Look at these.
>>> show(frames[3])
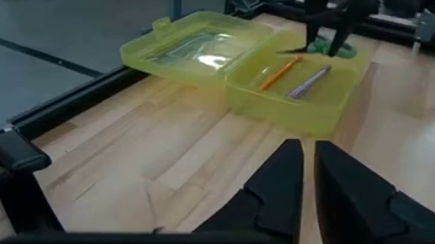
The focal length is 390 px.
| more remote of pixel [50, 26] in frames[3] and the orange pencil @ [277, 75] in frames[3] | pixel [50, 26] in frames[3] |
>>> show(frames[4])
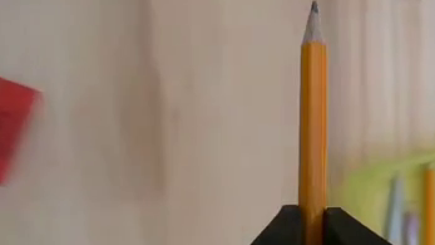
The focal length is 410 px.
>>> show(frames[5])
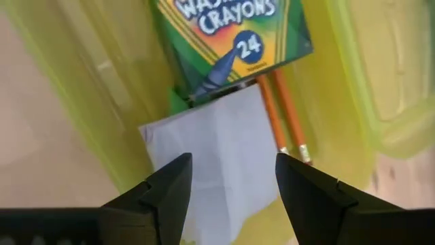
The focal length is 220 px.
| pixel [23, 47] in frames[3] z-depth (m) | 2.577 |
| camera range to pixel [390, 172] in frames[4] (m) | 0.316 |
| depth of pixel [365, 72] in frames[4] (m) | 0.306 |
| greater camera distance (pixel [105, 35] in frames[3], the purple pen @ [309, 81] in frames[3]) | pixel [105, 35] in frames[3] |
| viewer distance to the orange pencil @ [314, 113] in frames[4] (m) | 0.105 |
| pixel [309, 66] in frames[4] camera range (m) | 0.109 |
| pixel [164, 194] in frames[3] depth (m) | 0.339 |
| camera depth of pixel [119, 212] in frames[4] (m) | 0.235 |
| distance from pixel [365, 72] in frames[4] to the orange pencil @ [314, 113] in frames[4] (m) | 0.223 |
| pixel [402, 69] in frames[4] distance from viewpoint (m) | 0.323 |
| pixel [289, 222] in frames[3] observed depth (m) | 0.063 |
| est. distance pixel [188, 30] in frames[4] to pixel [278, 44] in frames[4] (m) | 0.063 |
